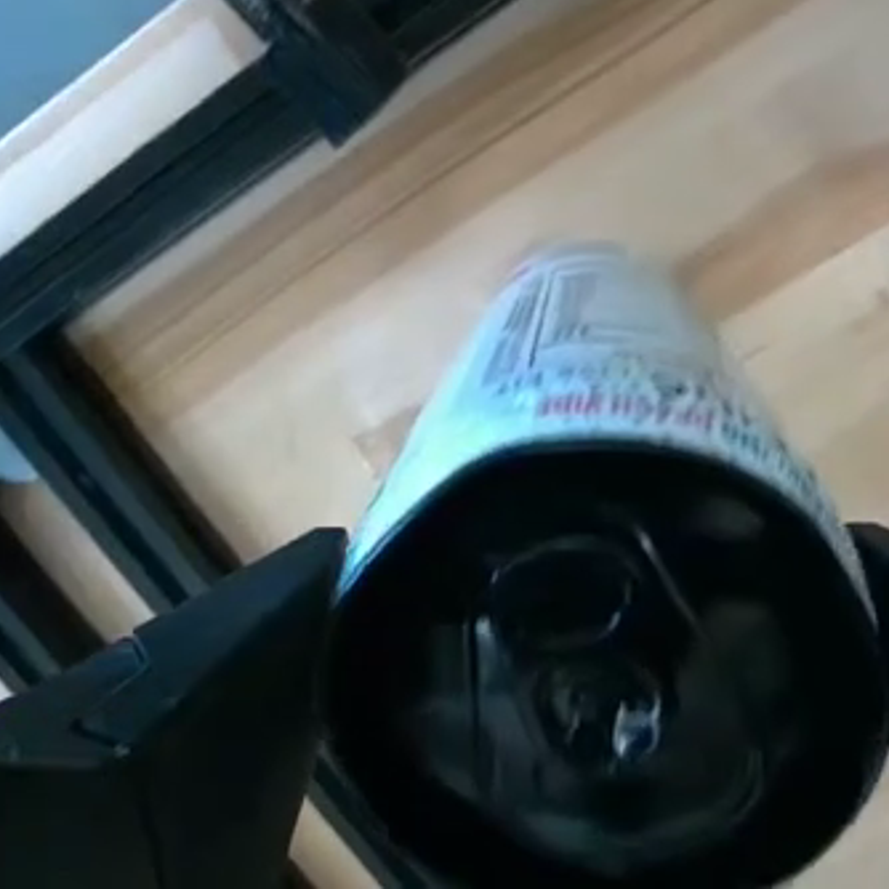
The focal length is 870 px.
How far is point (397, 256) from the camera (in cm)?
22.3
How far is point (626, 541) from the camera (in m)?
0.081
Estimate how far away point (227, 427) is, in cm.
24.1
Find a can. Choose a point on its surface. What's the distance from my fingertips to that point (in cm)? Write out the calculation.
Where the fingertips would meet: at (602, 568), depth ~ 11.0 cm
Can: at (608, 706), depth ~ 8.2 cm
Ahead = object depth - fingertip depth = 8.2 - 11.0 = -2.8 cm
Right of the fingertips ~ -0.2 cm
Down from the fingertips ~ 0.8 cm
Distance = sqrt(ahead**2 + right**2 + down**2) = sqrt((-2.8)**2 + (-0.2)**2 + 0.8**2) = 2.9 cm
